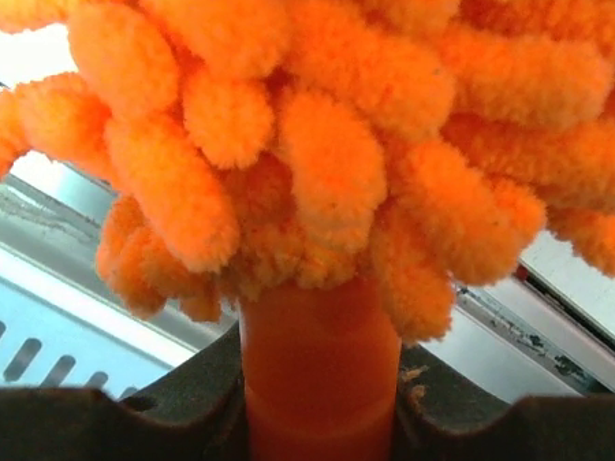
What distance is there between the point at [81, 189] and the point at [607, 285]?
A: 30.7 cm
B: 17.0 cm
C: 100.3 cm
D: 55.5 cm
B
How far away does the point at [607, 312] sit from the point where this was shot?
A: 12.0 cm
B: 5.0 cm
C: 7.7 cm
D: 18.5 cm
D
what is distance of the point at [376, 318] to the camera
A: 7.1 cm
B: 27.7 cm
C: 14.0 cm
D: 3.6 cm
A
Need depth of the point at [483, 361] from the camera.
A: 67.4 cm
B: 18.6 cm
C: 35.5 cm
B
